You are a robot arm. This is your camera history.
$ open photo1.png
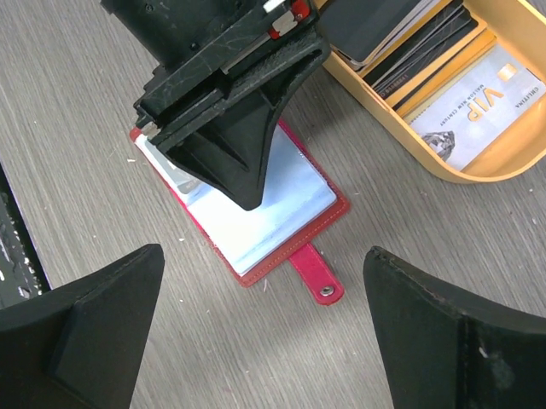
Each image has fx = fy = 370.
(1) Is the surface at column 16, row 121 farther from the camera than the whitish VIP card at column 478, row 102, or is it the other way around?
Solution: the surface at column 16, row 121
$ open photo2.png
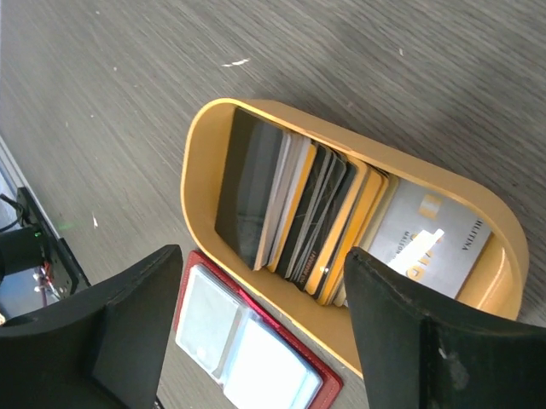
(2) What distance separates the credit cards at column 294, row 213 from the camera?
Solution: 20.6 cm
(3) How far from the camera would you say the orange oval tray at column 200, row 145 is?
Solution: 22.9 cm
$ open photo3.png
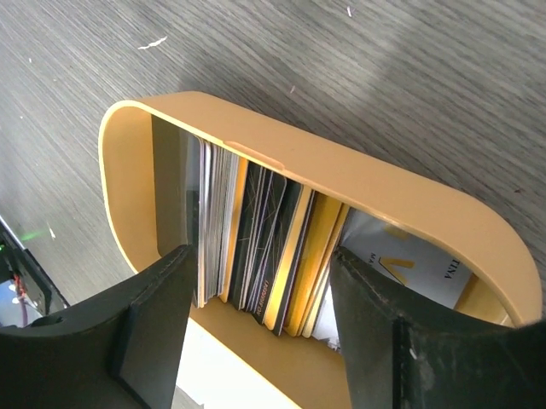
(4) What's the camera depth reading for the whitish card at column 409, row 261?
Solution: 13.1 cm
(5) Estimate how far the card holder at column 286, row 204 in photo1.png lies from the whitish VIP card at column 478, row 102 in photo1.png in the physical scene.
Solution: 14.9 cm
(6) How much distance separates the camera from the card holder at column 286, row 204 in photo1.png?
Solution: 27.4 cm
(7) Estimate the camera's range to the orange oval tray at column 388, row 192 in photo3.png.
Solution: 11.0 cm
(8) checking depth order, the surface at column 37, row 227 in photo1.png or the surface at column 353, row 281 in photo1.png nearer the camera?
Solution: the surface at column 353, row 281 in photo1.png
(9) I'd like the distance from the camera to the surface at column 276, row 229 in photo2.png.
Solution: 20.9 cm
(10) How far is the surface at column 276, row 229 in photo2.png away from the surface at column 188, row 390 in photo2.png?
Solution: 26.1 cm
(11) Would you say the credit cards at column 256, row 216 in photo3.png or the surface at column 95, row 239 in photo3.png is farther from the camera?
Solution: the surface at column 95, row 239 in photo3.png
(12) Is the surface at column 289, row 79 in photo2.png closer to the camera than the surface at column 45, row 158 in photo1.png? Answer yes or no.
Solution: yes
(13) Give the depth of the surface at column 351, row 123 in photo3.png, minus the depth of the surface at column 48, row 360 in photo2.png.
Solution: 8.2 cm
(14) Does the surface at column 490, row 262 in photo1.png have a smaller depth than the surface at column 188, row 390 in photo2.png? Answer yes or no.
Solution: yes
